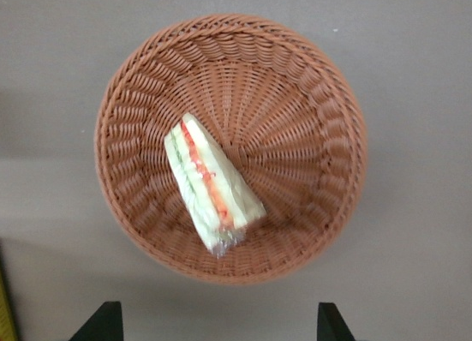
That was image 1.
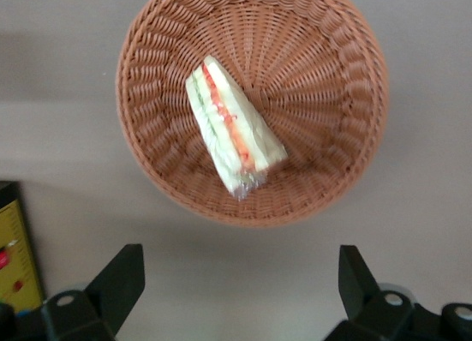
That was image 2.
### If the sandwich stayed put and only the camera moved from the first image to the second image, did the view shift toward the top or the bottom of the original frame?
the bottom

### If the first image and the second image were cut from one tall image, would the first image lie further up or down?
up

